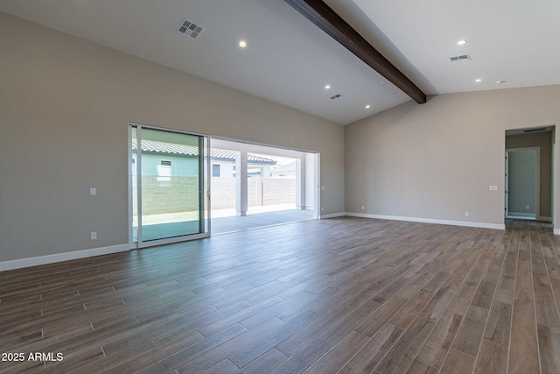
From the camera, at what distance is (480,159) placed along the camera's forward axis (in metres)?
6.68

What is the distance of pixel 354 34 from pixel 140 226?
5.00 m

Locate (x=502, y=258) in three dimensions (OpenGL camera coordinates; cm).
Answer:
(345, -111, -392)

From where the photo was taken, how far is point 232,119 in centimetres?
582

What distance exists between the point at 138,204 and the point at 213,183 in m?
6.81

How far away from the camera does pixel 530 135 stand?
8.03m

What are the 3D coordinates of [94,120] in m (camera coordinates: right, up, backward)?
(-2.97, 1.06, -4.04)

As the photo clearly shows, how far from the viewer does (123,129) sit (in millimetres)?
4348

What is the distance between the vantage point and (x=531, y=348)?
1.78 metres

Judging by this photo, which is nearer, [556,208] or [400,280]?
[400,280]

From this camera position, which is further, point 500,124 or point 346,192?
point 346,192

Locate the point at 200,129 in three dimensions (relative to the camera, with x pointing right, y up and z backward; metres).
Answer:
(-1.65, 1.20, -5.28)

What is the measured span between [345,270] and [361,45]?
373 cm

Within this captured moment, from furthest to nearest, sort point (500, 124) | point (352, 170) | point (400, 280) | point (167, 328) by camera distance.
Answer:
point (352, 170), point (500, 124), point (400, 280), point (167, 328)

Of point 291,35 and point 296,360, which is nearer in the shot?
point 296,360

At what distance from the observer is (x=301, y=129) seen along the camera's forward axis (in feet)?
25.1

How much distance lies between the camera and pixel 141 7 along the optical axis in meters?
3.40

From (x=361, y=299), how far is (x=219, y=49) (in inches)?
172

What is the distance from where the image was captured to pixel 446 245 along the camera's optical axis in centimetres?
474

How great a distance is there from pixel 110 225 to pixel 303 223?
4806 millimetres

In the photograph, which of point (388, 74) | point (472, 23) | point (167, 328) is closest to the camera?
point (167, 328)

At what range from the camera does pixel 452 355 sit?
1696mm

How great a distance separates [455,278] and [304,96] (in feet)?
17.2
